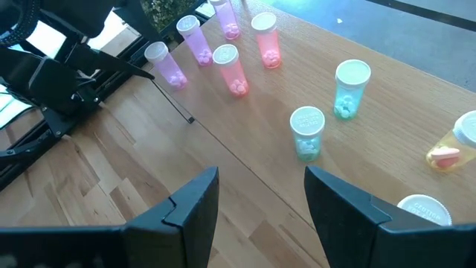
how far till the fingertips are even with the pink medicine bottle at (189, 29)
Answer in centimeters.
21.6 cm

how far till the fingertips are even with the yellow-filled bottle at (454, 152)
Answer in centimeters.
7.3 cm

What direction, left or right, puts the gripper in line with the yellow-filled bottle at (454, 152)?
right

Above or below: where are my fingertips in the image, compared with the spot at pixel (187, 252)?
above

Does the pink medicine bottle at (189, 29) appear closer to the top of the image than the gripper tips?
yes

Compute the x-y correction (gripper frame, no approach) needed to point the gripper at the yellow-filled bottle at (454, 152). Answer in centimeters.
15.3 cm to the right / 2.2 cm down

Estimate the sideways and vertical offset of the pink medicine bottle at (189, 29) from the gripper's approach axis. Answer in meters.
0.075 m to the left / 0.072 m up

